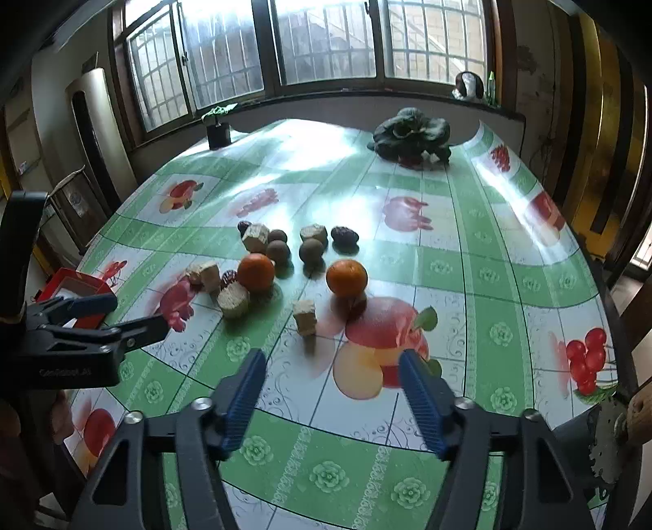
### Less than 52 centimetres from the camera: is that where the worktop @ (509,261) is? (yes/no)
yes

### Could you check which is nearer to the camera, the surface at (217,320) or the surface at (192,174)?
the surface at (217,320)

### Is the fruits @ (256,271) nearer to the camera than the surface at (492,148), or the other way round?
the fruits @ (256,271)

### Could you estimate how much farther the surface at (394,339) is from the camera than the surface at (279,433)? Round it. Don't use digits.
four centimetres

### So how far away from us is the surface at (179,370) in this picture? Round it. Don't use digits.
eighteen centimetres

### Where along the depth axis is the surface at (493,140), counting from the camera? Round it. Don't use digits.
thirty-six centimetres

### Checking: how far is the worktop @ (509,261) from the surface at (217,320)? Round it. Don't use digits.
thirty centimetres

